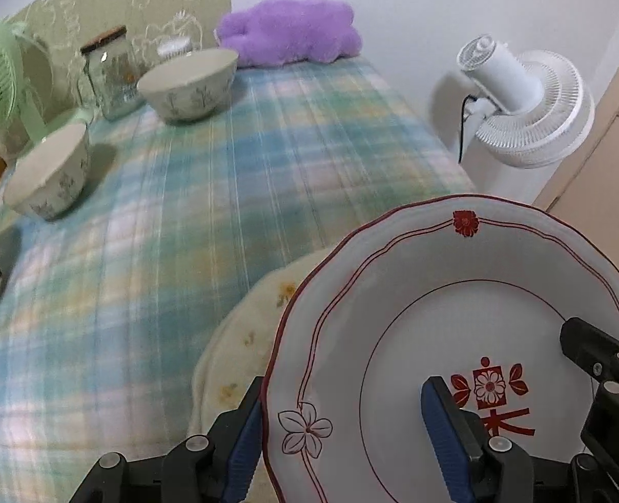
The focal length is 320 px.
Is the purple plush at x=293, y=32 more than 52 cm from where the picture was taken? no
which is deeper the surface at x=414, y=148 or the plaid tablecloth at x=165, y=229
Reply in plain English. Comparing the plaid tablecloth at x=165, y=229 and the surface at x=414, y=148, the more distant object is the surface at x=414, y=148.
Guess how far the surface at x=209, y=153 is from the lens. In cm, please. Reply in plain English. The camera sees the surface at x=209, y=153 at a depth of 31.0 cm.
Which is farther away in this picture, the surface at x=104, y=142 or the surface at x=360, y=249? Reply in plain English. Looking at the surface at x=104, y=142 and the surface at x=360, y=249, the one further back is the surface at x=104, y=142.
